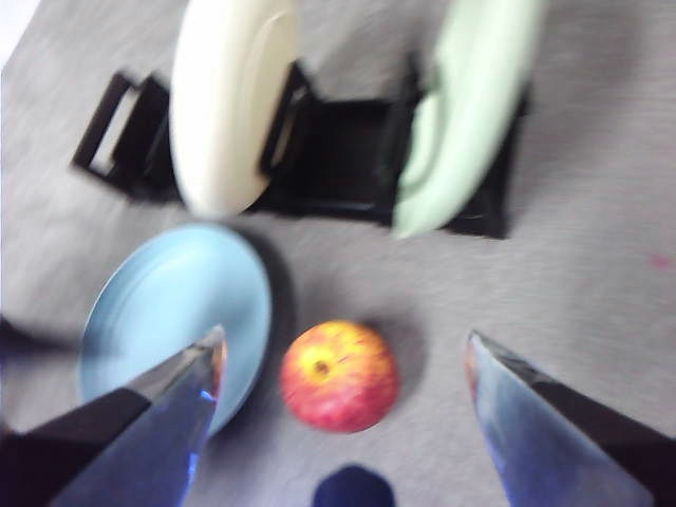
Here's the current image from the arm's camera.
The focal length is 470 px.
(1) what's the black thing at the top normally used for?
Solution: holding plates upright
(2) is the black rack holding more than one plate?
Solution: yes, two
(3) Which way should the end effector shift to line up with the cream-white plate at [227, 100], left or right?
Solution: Left
(4) The apple at [340, 376]: how do the jaws need to move on all three axes to get there? Round it.
Solution: Left 0 cm, down 10 cm, forward 12 cm
(5) If the gripper moves 9 cm in the direction it points, is it still short of the cream-white plate at [227, 100], or not? Reply YES or NO.
Solution: YES
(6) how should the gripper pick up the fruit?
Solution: gently around its sides, so it doesn't bruise
